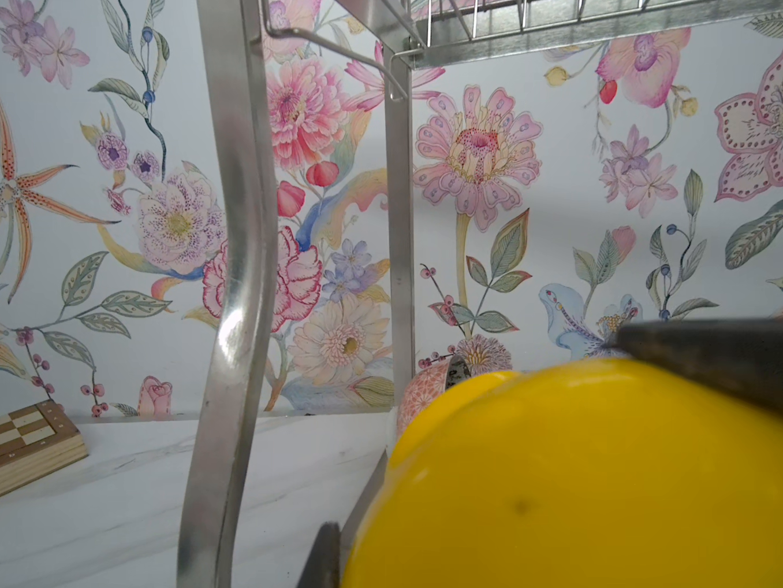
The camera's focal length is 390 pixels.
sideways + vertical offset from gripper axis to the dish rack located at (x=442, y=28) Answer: 6.3 cm to the right, 14.3 cm up
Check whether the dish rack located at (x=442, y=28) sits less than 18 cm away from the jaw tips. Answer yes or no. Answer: no
